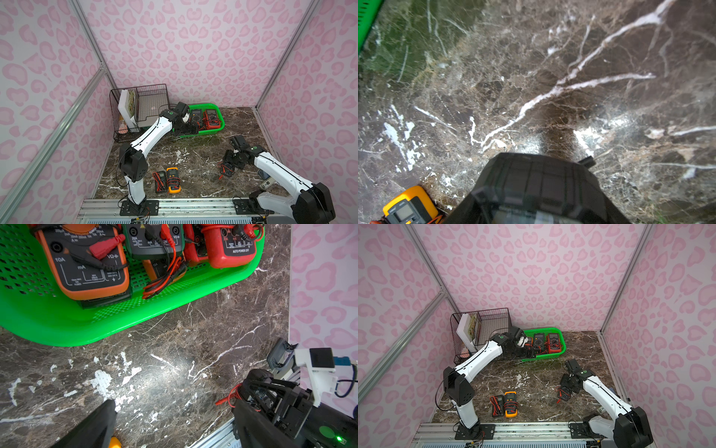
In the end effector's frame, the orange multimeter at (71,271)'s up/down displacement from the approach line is 8.5 centimetres up.
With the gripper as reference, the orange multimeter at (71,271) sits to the left.
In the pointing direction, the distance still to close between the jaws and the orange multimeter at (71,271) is 8.5 centimetres.
